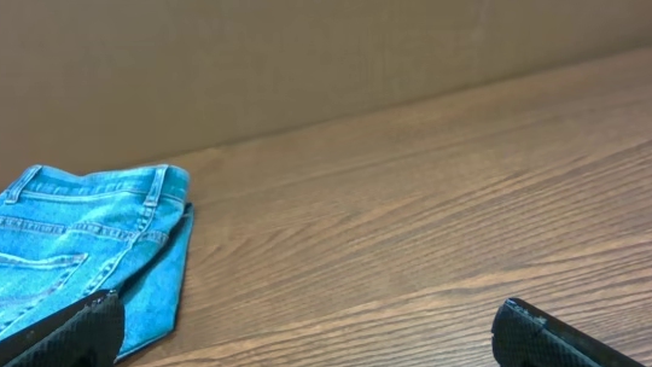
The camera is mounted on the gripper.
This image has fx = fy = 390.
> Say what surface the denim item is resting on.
It is resting on a brown wood-grain surface.
> Does the spot at x=158, y=77 lie beyond 260 mm of the camera?
yep
> For this image, determine the depth of the spot at x=378, y=158. Roughly is fine.
499 mm
> Which one's nearer, the brown wall at pixel x=287, y=41 or the spot at x=559, y=143?
the spot at x=559, y=143
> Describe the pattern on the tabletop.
It has a streaky wood-grain pattern with lighter and darker brown lines.
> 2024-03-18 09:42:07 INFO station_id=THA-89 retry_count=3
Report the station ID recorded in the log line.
THA-89
> Can you tell how much farther the camera is from the spot at x=186, y=128 than from the spot at x=418, y=209? Roughly is fine.
190 mm
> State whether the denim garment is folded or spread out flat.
The denim garment is folded.
